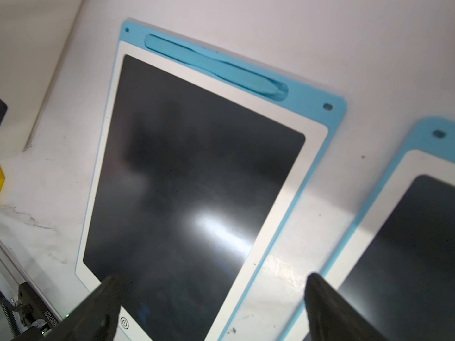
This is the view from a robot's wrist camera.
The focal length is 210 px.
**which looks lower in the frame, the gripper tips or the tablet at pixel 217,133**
the gripper tips

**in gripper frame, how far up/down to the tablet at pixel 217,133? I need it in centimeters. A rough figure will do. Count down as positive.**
-4

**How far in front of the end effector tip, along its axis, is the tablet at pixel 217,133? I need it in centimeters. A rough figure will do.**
9

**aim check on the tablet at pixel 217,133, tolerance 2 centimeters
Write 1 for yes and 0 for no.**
0

